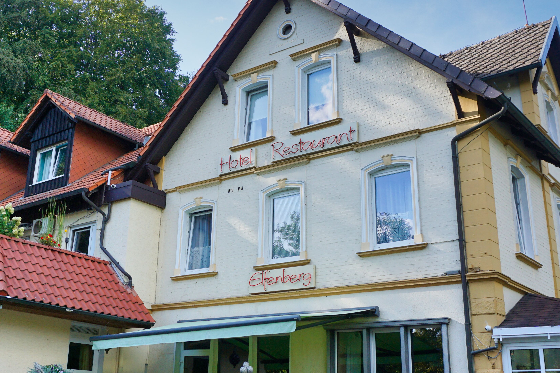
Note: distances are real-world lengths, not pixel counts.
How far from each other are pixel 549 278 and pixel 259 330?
22.1 feet

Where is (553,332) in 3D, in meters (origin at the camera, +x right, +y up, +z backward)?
(4.14, -2.22, -10.21)

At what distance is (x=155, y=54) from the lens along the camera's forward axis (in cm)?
3551

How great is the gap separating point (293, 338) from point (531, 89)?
7.13 meters

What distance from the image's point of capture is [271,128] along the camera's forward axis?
14.5 m

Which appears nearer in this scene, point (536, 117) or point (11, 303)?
point (11, 303)

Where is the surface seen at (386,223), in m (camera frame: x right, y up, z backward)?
(1.98, -0.70, -12.35)

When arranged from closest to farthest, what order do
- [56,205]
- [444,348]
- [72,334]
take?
[444,348]
[72,334]
[56,205]

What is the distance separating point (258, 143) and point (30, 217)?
24.5 feet

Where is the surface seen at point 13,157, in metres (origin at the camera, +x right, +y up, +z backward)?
(-8.68, 0.93, -20.20)

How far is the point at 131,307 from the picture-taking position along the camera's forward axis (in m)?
14.1

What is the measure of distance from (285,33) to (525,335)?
8.38m

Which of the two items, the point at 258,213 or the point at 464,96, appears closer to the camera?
the point at 464,96

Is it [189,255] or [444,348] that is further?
[189,255]

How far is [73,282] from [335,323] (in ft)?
18.3

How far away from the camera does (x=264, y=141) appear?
47.5 feet

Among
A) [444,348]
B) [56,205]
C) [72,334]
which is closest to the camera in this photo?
[444,348]

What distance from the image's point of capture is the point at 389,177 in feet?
41.5

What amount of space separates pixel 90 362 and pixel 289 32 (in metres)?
8.76

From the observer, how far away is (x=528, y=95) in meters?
13.8

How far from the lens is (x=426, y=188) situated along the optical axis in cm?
1194

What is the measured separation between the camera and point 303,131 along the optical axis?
13866 millimetres

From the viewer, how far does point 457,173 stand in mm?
11567
